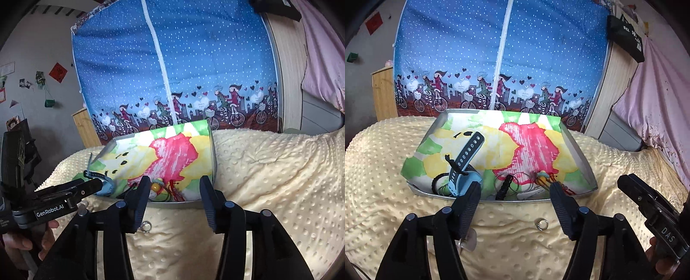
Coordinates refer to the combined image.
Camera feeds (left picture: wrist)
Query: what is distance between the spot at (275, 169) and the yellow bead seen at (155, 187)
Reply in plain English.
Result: Close to 244 mm.
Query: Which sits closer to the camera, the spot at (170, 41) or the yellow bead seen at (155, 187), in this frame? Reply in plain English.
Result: The yellow bead seen at (155, 187) is the nearer one.
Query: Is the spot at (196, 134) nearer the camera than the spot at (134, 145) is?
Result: yes
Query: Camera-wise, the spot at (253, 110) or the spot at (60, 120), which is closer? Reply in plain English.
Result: Looks like the spot at (253, 110).
